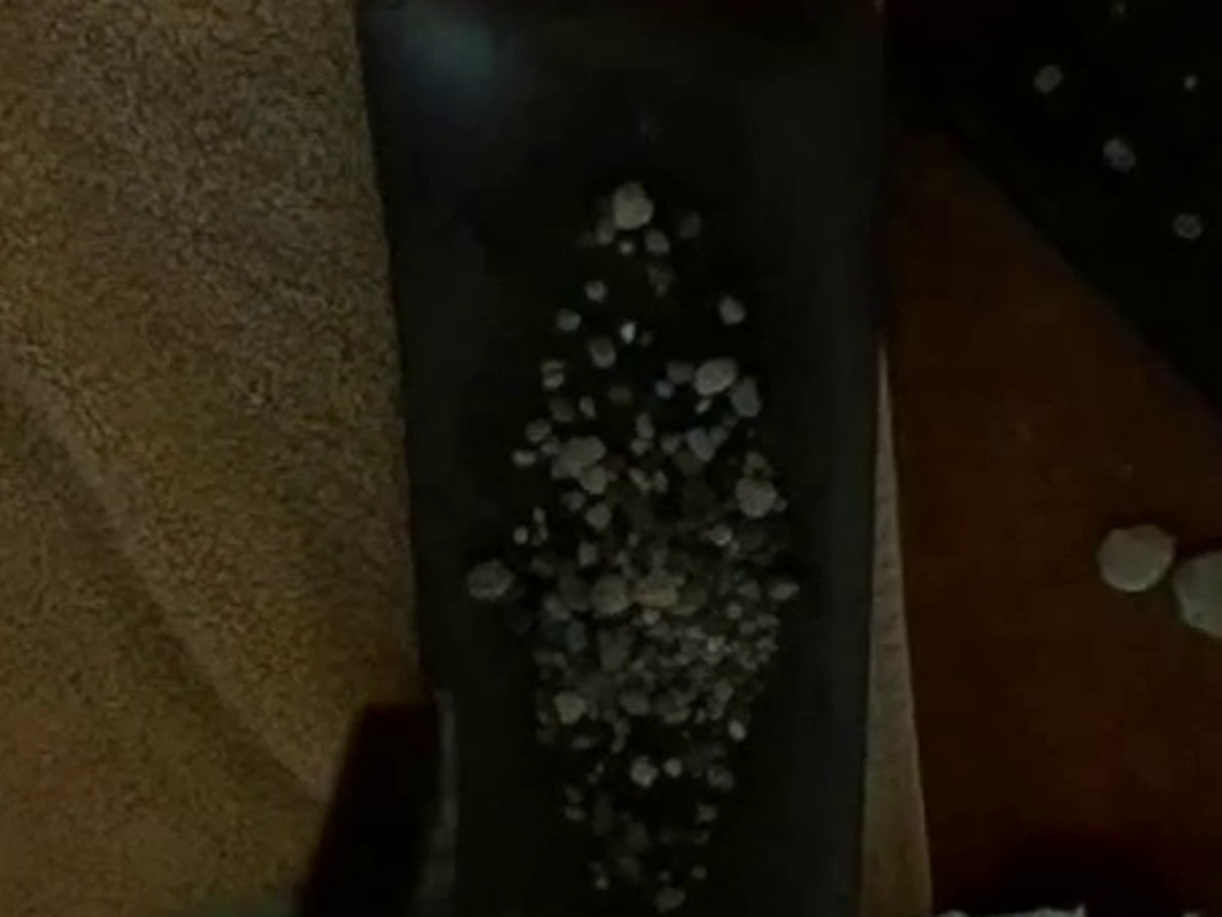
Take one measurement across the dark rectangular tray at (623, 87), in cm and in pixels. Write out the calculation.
Actual size ≈ 10.0 cm
Opposite edges: (414, 561), (871, 561)
Size in the image = 871 - 414 = 457 px
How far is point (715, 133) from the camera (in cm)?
37.9
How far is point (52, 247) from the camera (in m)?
0.435
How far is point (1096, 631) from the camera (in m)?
0.427
